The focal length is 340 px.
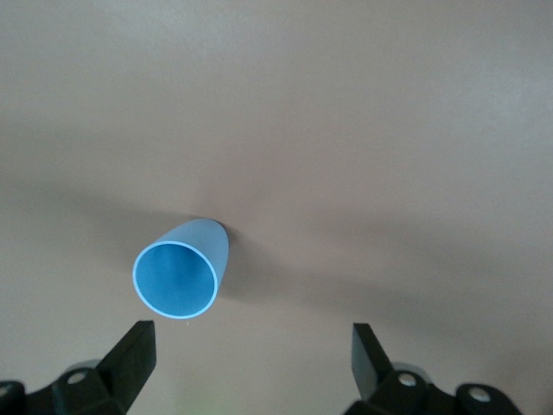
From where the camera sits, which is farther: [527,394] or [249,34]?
[527,394]

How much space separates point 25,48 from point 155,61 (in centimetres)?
14.1

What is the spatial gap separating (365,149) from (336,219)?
85 millimetres

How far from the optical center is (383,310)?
0.414 m

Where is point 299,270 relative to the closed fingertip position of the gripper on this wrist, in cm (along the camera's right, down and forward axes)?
(3.6, 1.4, 24.1)

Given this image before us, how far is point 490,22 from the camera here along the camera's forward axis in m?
0.321

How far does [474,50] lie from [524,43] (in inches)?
1.83

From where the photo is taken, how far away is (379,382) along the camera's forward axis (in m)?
0.110

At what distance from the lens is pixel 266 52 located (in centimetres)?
34.0

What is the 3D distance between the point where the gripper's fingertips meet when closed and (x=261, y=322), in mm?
279

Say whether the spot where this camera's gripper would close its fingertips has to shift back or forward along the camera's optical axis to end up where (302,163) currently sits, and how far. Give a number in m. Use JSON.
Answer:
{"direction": "forward", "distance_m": 0.205}

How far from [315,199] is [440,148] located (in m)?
0.144

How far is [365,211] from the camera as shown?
1.246 ft

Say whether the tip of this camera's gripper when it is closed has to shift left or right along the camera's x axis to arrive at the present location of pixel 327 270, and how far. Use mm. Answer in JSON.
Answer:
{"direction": "right", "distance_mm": 70}

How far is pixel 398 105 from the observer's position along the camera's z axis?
34.6 cm

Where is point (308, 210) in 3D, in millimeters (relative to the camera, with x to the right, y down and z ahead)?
(35, 2, 383)

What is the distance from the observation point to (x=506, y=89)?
33.6cm

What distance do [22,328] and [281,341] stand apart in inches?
13.95

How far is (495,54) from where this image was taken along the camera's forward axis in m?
0.328

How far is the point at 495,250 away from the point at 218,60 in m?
0.375

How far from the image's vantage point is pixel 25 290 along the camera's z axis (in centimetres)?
43.5

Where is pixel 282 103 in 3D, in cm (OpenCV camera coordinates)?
(0.5, -11.1, 35.2)

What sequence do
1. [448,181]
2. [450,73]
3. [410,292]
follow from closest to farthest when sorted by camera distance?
[450,73] < [448,181] < [410,292]

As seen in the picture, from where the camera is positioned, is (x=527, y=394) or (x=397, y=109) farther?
(x=527, y=394)

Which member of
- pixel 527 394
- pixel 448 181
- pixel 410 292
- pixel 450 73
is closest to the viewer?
pixel 450 73

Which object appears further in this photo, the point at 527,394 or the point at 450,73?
the point at 527,394

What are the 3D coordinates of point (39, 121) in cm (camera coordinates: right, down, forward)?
(-26.9, -9.8, 37.3)
